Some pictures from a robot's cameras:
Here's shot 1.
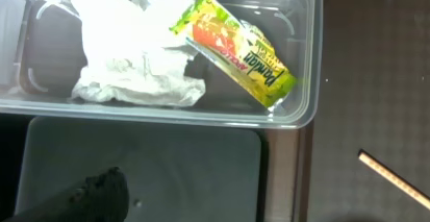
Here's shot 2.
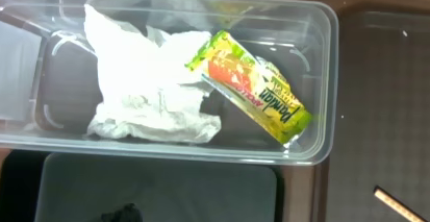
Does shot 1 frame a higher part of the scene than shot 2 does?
No.
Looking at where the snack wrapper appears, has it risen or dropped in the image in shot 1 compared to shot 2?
Risen.
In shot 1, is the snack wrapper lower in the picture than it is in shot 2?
No.
